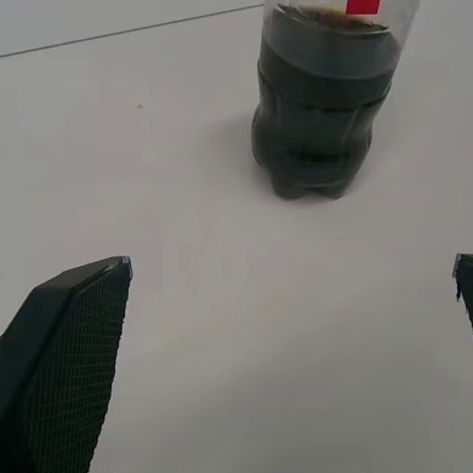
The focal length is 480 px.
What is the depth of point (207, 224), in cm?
23.9
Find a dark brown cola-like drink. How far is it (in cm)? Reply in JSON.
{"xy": [326, 61], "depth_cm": 18.1}
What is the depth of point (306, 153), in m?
0.217
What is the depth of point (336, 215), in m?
0.249
